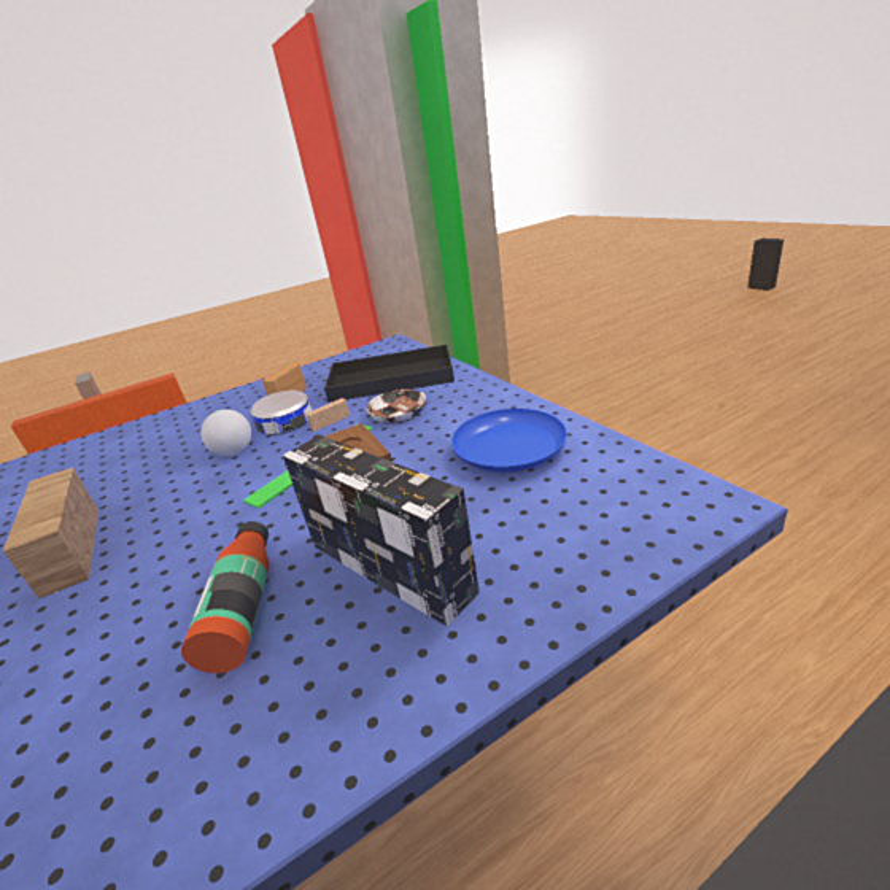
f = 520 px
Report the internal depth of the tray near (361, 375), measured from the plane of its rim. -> 2.4 centimetres
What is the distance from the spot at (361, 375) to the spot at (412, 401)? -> 16.7 centimetres
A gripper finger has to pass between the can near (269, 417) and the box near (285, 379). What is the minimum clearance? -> 2.0 centimetres
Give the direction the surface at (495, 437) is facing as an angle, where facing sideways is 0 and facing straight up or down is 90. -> 90 deg
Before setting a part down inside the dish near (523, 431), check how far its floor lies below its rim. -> 1.6 centimetres
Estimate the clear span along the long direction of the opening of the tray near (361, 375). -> 20.0 centimetres
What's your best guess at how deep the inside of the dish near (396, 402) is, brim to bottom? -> 1.5 centimetres
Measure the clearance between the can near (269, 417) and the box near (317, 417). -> 1.9 centimetres
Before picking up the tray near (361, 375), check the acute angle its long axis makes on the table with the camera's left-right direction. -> 4 deg
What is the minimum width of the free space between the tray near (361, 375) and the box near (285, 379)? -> 4.6 centimetres
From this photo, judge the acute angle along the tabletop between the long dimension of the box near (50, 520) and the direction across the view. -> 62 deg
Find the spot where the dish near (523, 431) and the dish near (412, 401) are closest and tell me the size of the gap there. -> 8.9 centimetres
